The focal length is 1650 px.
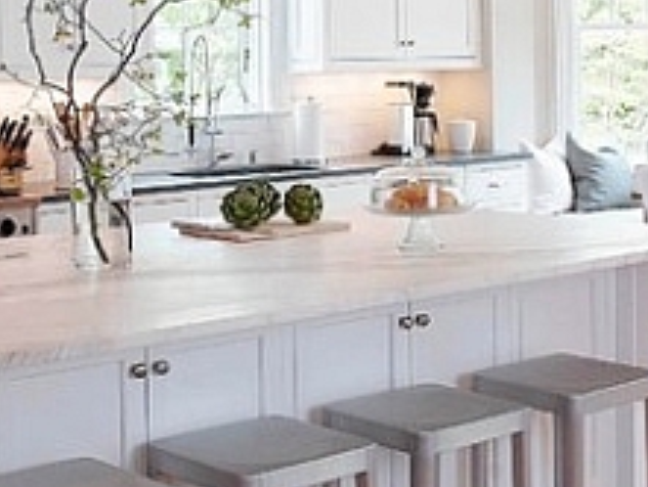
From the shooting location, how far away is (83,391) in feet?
11.0

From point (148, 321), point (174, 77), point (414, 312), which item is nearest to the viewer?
point (148, 321)

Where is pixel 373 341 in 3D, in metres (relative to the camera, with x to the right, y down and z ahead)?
(0.12, 0.23, 3.90)

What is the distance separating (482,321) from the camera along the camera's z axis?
13.6ft

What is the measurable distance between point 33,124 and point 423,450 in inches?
149

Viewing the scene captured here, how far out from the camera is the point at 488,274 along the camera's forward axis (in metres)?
3.80

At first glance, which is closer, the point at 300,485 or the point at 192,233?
the point at 300,485

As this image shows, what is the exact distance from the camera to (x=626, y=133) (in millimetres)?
8836

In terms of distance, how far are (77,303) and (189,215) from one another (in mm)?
3263

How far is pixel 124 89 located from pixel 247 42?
3.37 feet

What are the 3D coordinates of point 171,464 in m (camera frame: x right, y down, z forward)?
(-0.31, 0.45, 3.37)

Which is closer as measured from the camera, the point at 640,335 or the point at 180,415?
the point at 180,415

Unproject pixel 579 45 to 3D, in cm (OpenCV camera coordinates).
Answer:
(134, -104, 869)

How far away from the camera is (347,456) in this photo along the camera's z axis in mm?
3326

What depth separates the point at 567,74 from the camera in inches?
339

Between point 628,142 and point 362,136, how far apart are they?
153cm

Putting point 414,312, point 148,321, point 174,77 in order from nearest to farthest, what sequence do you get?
1. point 148,321
2. point 414,312
3. point 174,77

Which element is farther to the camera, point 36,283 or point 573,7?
point 573,7

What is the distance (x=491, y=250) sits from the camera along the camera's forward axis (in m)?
4.16

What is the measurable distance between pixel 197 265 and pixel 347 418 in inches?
23.1

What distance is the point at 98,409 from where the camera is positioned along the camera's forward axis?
3388mm

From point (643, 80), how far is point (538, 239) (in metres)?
4.70

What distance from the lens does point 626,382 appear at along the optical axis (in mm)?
3940
